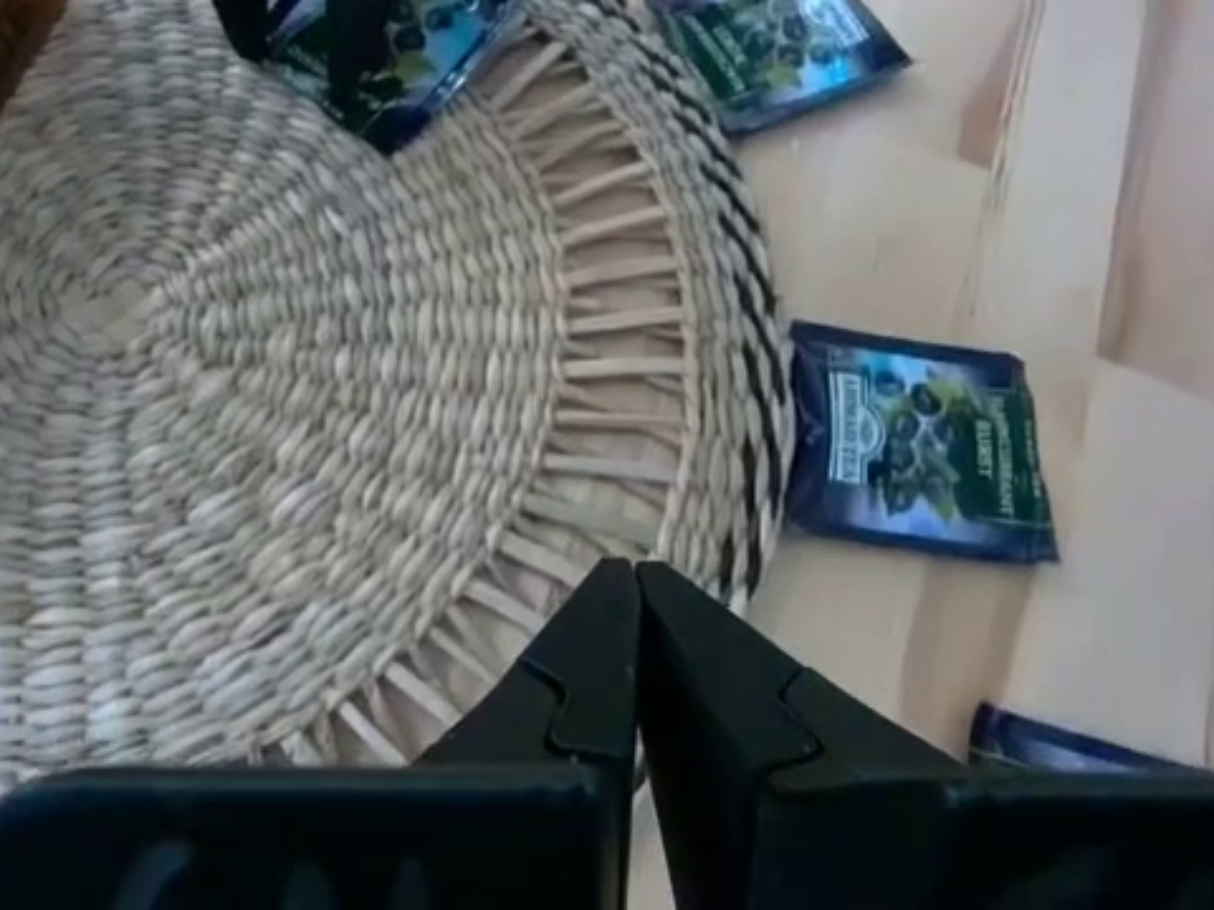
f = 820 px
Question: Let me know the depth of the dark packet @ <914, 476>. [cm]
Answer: About 23.0 cm.

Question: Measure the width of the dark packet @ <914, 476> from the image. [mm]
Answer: 71 mm

